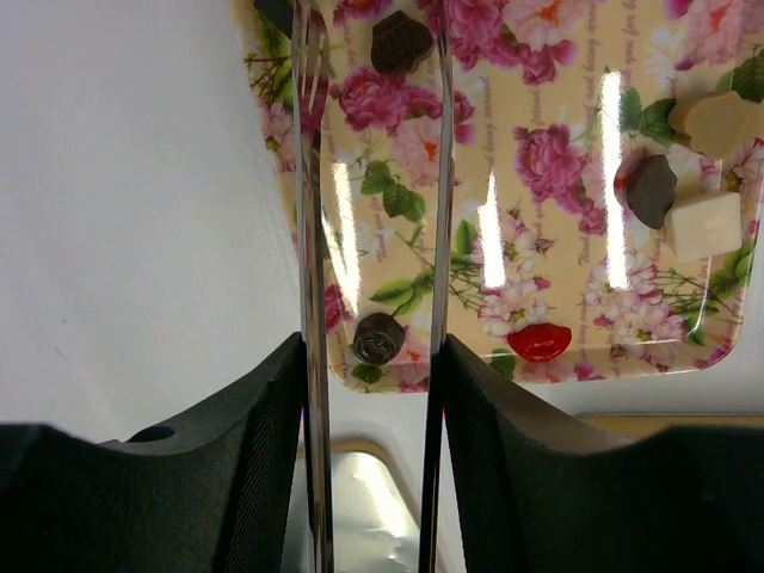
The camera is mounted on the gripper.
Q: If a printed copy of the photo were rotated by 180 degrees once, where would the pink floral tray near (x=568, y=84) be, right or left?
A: left
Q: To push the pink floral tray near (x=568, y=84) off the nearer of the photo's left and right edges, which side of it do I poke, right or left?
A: left
